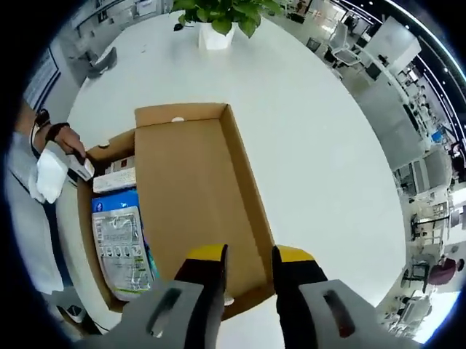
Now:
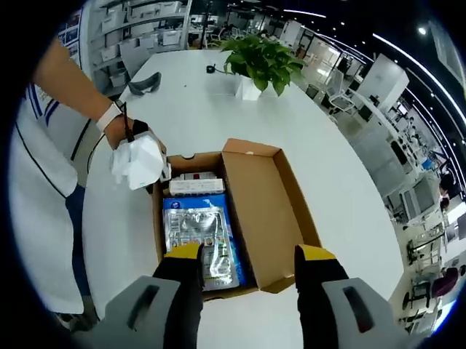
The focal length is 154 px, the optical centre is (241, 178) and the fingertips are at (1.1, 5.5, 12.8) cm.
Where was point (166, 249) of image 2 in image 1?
[98, 259]
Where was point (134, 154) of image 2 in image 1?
[38, 172]
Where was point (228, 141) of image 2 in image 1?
[138, 112]
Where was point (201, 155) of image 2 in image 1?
[116, 139]
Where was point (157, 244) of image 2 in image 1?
[89, 254]
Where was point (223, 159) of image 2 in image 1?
[135, 139]
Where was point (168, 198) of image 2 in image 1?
[95, 198]
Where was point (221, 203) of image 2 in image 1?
[135, 201]
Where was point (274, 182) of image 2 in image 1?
[215, 155]
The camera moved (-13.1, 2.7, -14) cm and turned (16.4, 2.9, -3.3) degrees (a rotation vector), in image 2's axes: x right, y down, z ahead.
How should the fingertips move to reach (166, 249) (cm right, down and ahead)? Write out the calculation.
Match in image 1: (98, 259)
Lens distortion: too large to triangulate
Estimated depth ≈ 23.6 cm
Right of the camera ≈ -13.8 cm
Down from the camera ≈ 13.0 cm
From the fingertips = (right, down, depth) - fingertips = (-13.8, 13.0, 23.6) - (1.1, 5.5, 12.8) = (-14.9, 7.5, 10.8) cm
Between the fingers? no
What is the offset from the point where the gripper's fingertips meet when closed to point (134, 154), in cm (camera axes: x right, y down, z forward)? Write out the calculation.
Match in image 1: (38, 172)
Lens distortion: too large to triangulate
Estimated depth ≈ 18.3 cm
Right of the camera ≈ -15.7 cm
Down from the camera ≈ -3.5 cm
From the fingertips = (right, down, depth) - fingertips = (-15.7, -3.5, 18.3) - (1.1, 5.5, 12.8) = (-16.8, -9.0, 5.5) cm
Between the fingers? no
